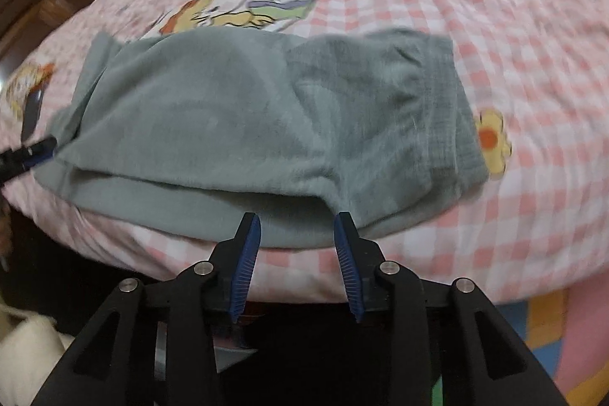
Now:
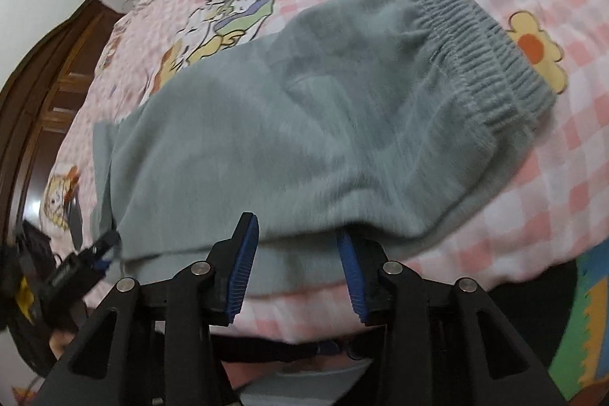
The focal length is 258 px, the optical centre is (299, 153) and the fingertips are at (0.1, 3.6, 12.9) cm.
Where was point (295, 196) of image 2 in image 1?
[273, 166]
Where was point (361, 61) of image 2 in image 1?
[362, 93]
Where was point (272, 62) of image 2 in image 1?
[292, 60]
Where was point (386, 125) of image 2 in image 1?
[359, 145]
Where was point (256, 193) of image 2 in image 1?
[236, 152]
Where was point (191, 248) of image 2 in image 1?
[149, 179]
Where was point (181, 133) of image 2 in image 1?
[185, 79]
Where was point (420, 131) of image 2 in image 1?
[382, 158]
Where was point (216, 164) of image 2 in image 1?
[209, 117]
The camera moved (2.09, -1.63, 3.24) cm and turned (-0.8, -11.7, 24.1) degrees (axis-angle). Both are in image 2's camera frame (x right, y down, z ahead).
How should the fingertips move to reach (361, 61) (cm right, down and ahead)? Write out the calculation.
In image 1: (362, 93)
Lens distortion: too large to triangulate
Depth ≈ 13.6 cm
Right of the camera ≈ 3.5 cm
Down from the camera ≈ -5.2 cm
Offset = (right, down, depth) - fingertips = (3.5, -5.2, 13.6) - (0.1, 3.6, 12.9) = (3.4, -8.8, 0.7) cm
Between the fingers? no
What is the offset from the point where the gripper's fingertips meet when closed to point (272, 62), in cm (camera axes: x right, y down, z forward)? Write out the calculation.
In image 1: (292, 60)
Lens distortion: too large to triangulate
Depth ≈ 17.2 cm
Right of the camera ≈ -1.9 cm
Down from the camera ≈ -6.4 cm
Offset = (right, down, depth) - fingertips = (-1.9, -6.4, 17.2) - (0.1, 3.6, 12.9) = (-2.0, -10.0, 4.3) cm
Between the fingers? no
